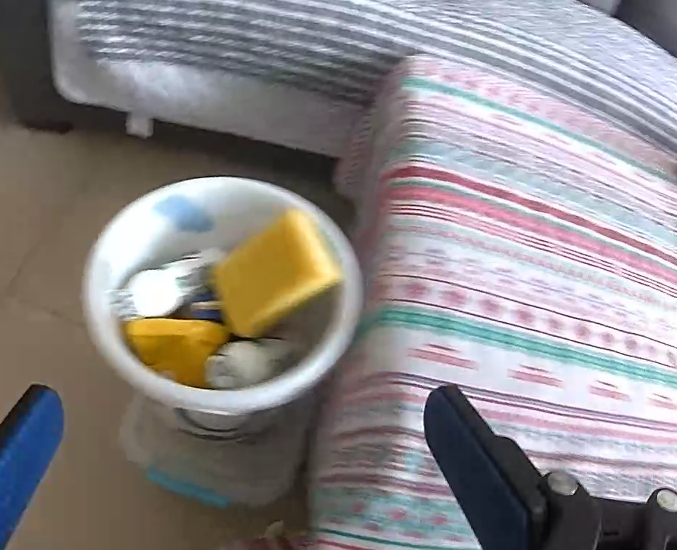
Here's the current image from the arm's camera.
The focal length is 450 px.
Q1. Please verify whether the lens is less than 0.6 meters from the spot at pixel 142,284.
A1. yes

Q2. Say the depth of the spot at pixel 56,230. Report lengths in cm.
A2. 64.7

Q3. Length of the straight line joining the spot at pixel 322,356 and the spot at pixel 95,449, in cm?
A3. 38.5

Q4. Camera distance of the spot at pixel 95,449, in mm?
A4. 469

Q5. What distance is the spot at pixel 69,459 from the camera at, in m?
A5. 0.452

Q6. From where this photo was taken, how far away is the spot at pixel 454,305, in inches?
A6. 11.6

